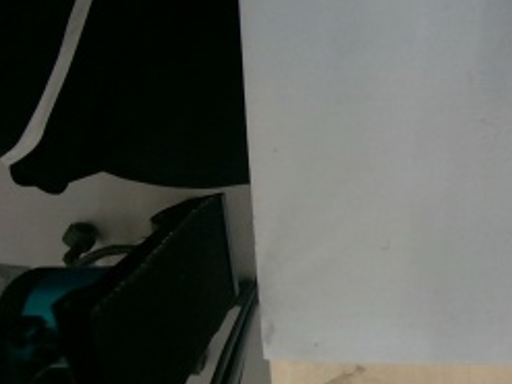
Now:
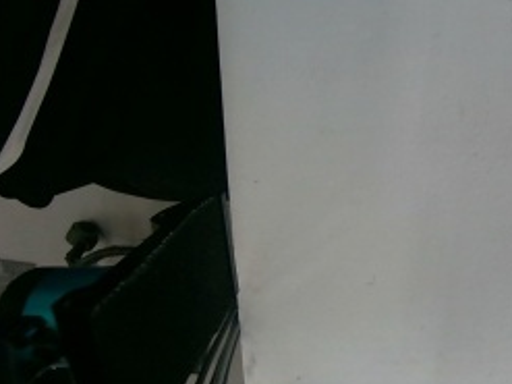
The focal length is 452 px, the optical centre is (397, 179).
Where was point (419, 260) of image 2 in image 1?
[432, 224]
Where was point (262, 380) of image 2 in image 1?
[280, 348]
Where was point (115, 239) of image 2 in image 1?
[113, 240]
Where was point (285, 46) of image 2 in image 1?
[303, 20]
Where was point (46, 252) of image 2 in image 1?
[42, 255]
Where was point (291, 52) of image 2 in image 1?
[309, 26]
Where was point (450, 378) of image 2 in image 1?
[462, 340]
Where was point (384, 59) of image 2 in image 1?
[397, 31]
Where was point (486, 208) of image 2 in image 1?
[494, 172]
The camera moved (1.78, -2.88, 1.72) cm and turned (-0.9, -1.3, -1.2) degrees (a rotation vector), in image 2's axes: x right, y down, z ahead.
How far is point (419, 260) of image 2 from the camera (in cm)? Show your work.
Match in image 1: (432, 224)
Lens distortion: small
With the camera's turn undone = (432, 224) rotated by (0.9, 1.3, 1.2) degrees = (441, 218)
Parallax in y = 218 − 260 = -42 px
Pixels from centre = 218 − 179 = 39 px
Depth = (focal length × move down − pixels from centre × move ahead) / parallax = (452 × (-2.88) − 39 × 1.72) / (-42) = (-1301.76 − 67.08) / (-42) = -1368.84 / (-42) = 32.6 cm
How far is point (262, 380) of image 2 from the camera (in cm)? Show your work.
Match in image 1: (280, 348)
Lens distortion: small
With the camera's turn undone = (280, 348) rotated by (0.9, 1.3, 1.2) degrees = (288, 337)
Parallax in y = 337 − 380 = -43 px
Pixels from centre = 337 − 179 = 158 px
Depth = (focal length × move down − pixels from centre × move ahead) / parallax = (452 × (-2.88) − 158 × 1.72) / (-43) = (-1301.76 − 271.76) / (-43) = -1573.52 / (-43) = 36.6 cm
